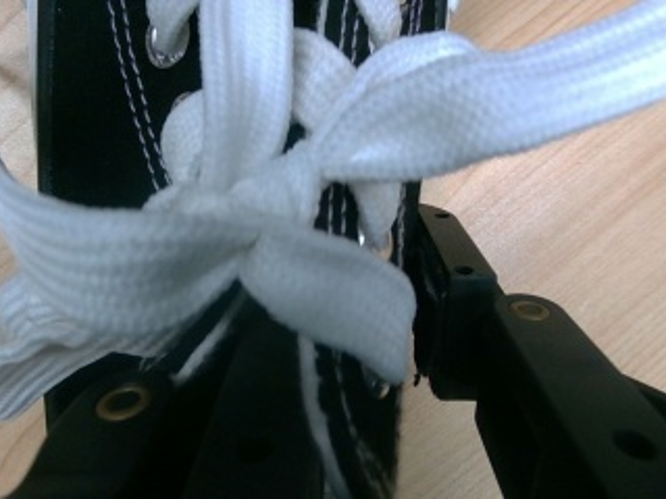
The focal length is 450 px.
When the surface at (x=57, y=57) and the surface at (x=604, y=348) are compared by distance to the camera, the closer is the surface at (x=57, y=57).
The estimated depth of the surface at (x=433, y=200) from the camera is 5.0 in.
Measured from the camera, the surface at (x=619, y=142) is 5.1 in away.
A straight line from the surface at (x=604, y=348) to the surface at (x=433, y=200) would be 2.8 in long.
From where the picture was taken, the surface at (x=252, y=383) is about 2.4 in away.
